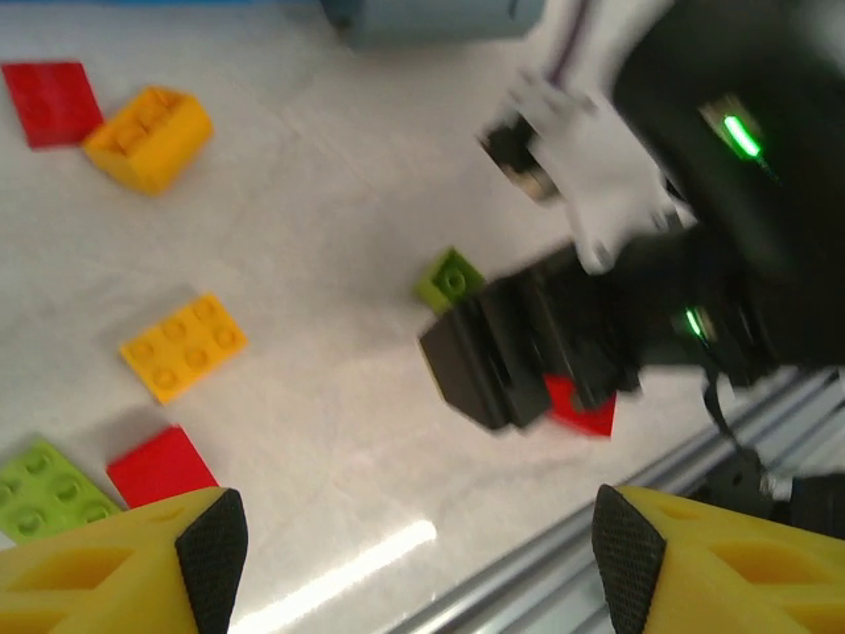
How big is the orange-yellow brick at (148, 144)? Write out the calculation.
Actual size ≈ 5.4 cm
Edge pixels: (111, 176), (198, 102)
Size in pixels = √((198 − 111)² + (176 − 102)²) = 114 px
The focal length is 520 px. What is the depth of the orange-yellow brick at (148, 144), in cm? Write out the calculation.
Depth = focal length × actual size / size in pixels = 520 × 5.4 / 114 = 24.6 cm
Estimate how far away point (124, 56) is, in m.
0.27
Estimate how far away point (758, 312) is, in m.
0.15
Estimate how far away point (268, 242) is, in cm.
28.5
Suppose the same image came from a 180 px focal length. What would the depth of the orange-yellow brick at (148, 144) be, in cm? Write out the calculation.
Depth = focal length × actual size / size in pixels = 180 × 5.4 / 114 = 8.5 cm
